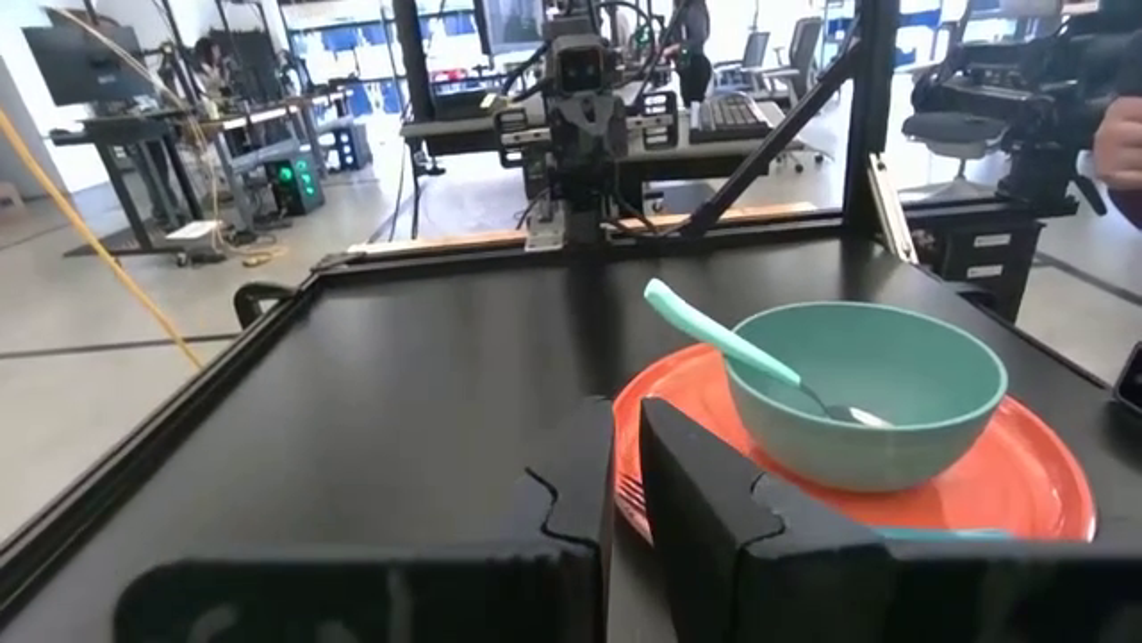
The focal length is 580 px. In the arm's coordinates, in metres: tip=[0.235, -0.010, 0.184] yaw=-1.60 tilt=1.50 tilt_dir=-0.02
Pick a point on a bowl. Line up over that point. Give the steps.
Bowl: pixel (889, 363)
Spot straight below the gripper: below the picture
Offset right in the picture ≈ 0.183 m
Offset up in the picture ≈ 0.247 m
Picture right, in the arm's axes = (cos(yaw), sin(yaw)) = (cos(-1.60), sin(-1.60)) = (-0.029, -1.000)
Picture up, in the arm's axes = (-sin(yaw), cos(yaw)) = (1.000, -0.029)
Move = offset right × picture right + offset up × picture up = 0.183 × (-0.029, -1.000) + 0.247 × (1.000, -0.029) = (0.242, -0.190) m
New position = tip + move = (0.235, -0.010) + (0.242, -0.190) = (0.477, -0.200) m
Length of the move = √(0.242² + (-0.190)²) = 0.308 m
Lined up before moving (within 0.02 m)? 0.308 ≥ 0.02, so no
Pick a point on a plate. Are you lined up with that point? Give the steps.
Plate: pixel (1012, 490)
Spot straight below the gripper: below the picture
Offset right in the picture ≈ 0.211 m
Offset up in the picture ≈ 0.159 m
Picture right, in the arm's axes = (cos(yaw), sin(yaw)) = (cos(-1.60), sin(-1.60)) = (-0.029, -1.000)
Picture up, in the arm's axes = (-sin(yaw), cos(yaw)) = (1.000, -0.029)
Move = offset right × picture right + offset up × picture up = 0.211 × (-0.029, -1.000) + 0.159 × (1.000, -0.029) = (0.153, -0.216) m
New position = tip + move = (0.235, -0.010) + (0.153, -0.216) = (0.388, -0.226) m
Length of the move = √(0.153² + (-0.216)²) = 0.265 m
Lined up (within 0.02 m)? 0.265 ≥ 0.02, so no
